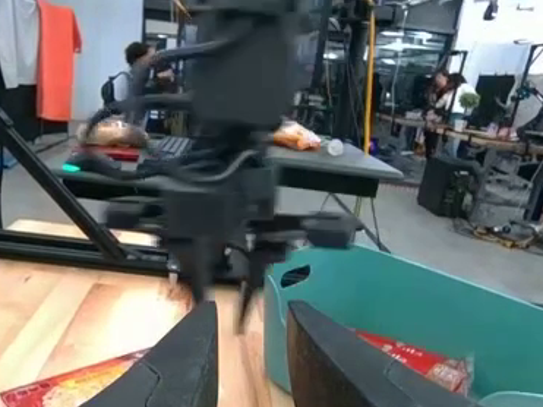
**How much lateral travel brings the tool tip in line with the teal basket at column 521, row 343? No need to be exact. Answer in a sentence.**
That's 281 mm to the right.

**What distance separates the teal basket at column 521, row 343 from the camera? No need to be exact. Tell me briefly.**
Close to 440 mm.

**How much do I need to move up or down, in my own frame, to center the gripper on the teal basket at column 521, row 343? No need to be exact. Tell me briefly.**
Looks like 192 mm down.

